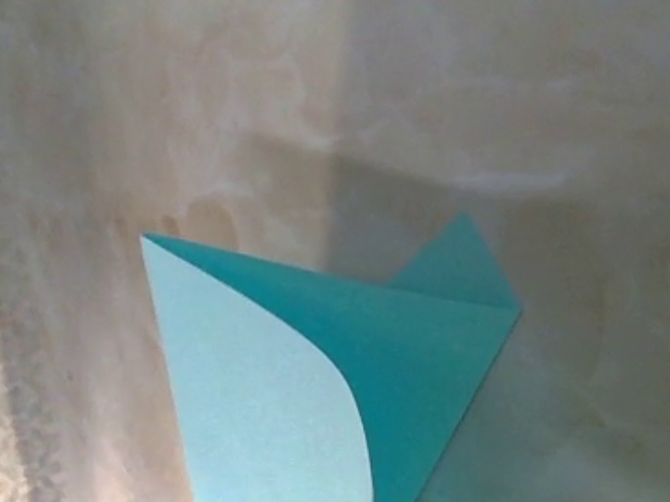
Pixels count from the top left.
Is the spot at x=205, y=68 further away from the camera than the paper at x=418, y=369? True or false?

true

